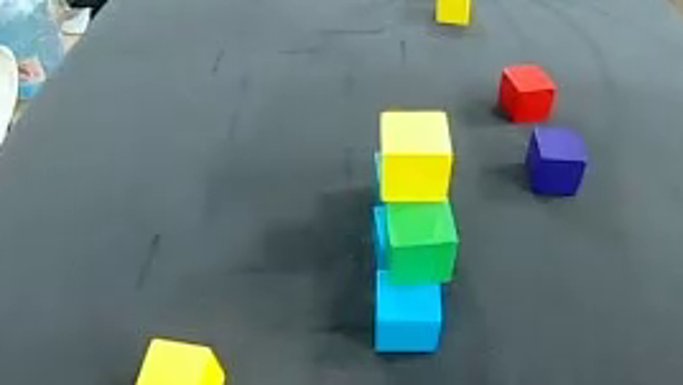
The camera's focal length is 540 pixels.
After exchanging the two side halves of this picture, would the left half contain the purple cube seen at x=556, y=159?
Yes
If the green cube seen at x=419, y=225 slides right in the image, does the sideways gap between it and the purple cube seen at x=556, y=159 get smaller?
Yes
If the two vertical halves of the frame changed places, would the red cube seen at x=528, y=90 be found to the left of the centre line?
Yes
Reading this photo left to right like a line of text, which comes first, the red cube seen at x=528, y=90 or the blue cube seen at x=409, y=307?
The blue cube
After turning the picture upside down, would the yellow cube seen at x=182, y=376 end up nearer the top edge than the red cube seen at x=528, y=90?
Yes
If the yellow cube seen at x=182, y=376 slides right in the image, does the sideways gap between it and the blue cube seen at x=409, y=307 get smaller?
Yes
